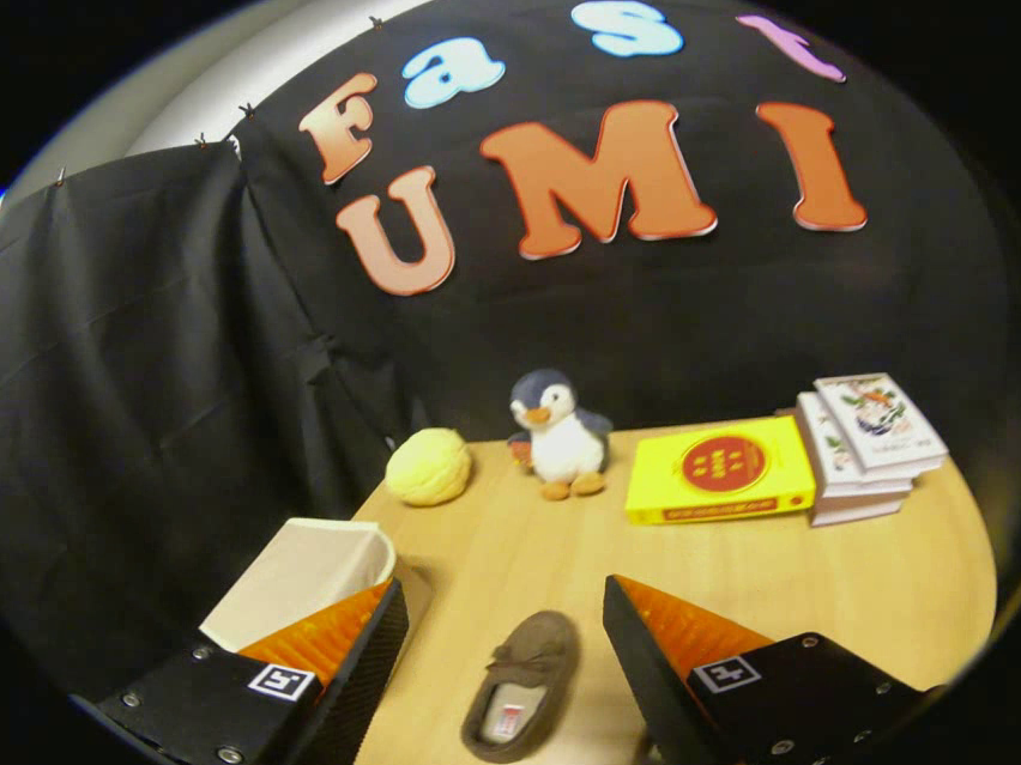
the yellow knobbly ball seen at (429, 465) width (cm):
15.5
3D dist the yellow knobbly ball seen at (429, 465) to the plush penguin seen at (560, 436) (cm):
24.6
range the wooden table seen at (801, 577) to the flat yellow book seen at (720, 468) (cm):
23.0
